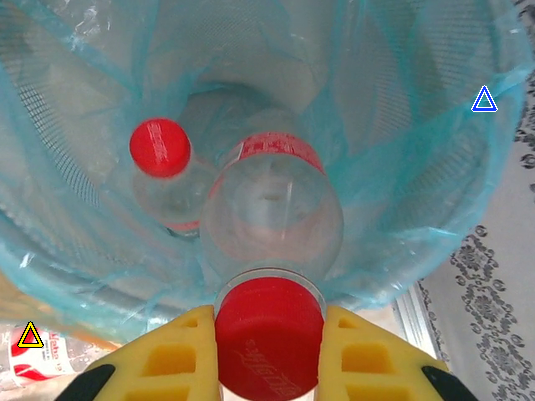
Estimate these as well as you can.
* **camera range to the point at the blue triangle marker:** 160 mm
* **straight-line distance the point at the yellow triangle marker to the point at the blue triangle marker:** 401 mm
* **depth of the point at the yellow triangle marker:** 306 mm
